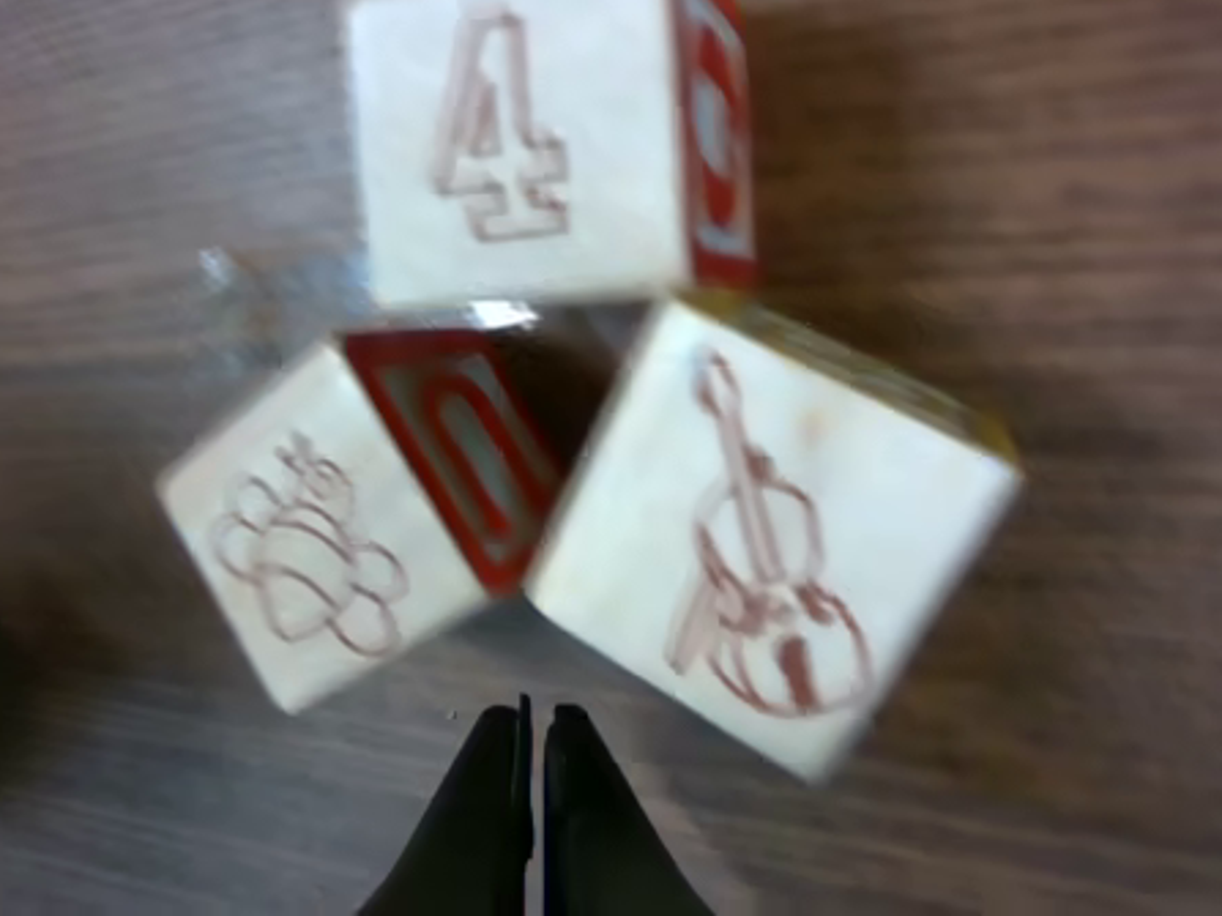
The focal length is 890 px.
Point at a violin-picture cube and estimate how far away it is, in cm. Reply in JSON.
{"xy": [783, 504], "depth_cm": 6.9}
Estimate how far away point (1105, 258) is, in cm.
8.3
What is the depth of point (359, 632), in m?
0.087
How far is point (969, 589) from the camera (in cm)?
9.2
